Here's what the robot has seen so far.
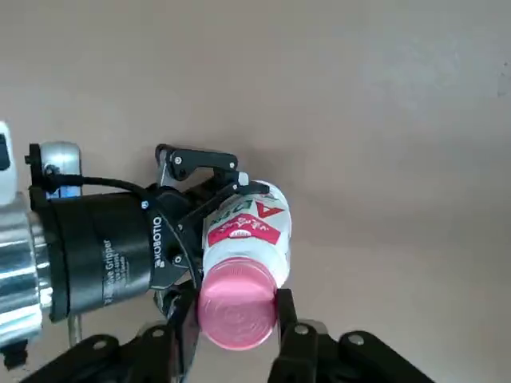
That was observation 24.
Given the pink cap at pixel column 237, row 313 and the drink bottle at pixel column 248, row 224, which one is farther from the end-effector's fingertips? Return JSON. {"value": "drink bottle"}
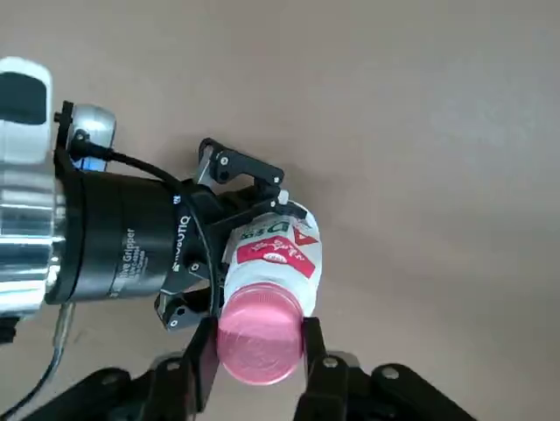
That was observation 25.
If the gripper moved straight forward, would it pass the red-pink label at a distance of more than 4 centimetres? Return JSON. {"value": false}
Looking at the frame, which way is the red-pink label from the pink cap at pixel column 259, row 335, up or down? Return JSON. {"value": "up"}
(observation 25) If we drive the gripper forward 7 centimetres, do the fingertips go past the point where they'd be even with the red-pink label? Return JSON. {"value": true}
